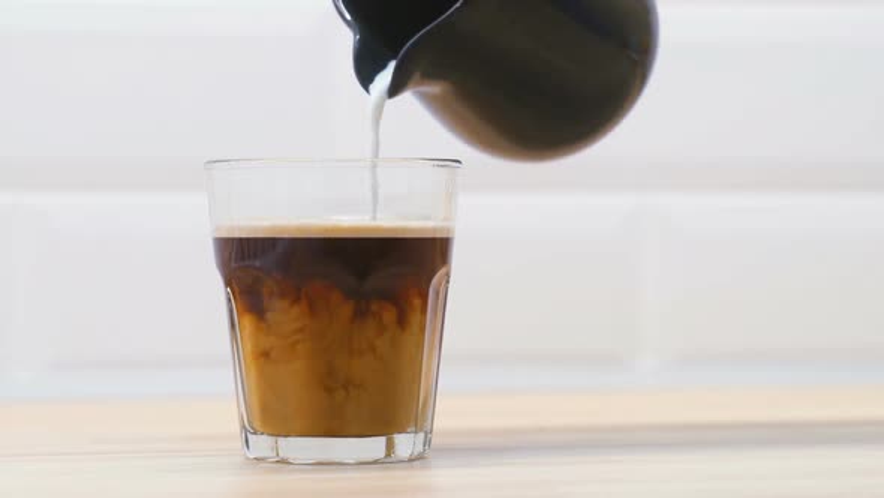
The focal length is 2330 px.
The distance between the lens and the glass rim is 749 millimetres.
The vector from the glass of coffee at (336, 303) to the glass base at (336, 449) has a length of 47 millimetres.
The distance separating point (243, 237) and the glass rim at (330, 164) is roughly 43 millimetres.
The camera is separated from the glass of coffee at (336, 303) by 759 millimetres.
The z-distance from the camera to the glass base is 752 millimetres.
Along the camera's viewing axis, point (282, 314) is 767 millimetres out.
